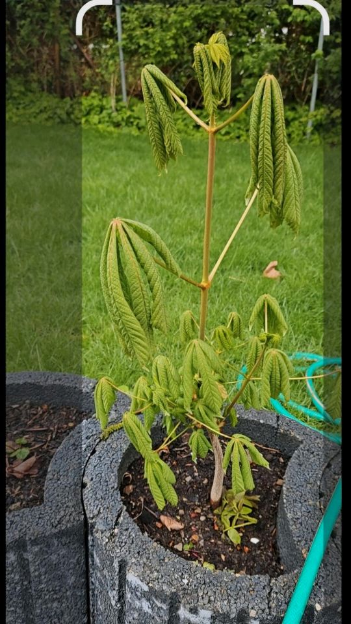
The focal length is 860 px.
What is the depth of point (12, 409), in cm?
183.7
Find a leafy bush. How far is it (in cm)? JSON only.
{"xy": [203, 348], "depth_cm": 129.2}
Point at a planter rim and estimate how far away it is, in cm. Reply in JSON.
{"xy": [192, 575], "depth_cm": 129.8}
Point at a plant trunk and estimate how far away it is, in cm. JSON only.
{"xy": [205, 294], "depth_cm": 137.0}
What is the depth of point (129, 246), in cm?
118.0
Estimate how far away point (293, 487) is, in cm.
144.5
